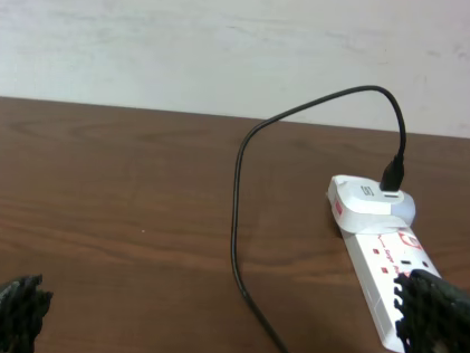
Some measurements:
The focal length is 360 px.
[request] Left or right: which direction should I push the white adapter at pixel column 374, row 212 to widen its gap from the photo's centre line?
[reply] Right
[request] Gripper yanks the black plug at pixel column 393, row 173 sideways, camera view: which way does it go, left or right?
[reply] Left
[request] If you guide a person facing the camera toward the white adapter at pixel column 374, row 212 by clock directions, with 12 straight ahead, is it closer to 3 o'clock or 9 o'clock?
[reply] 9 o'clock
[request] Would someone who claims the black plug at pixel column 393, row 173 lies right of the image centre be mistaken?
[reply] No
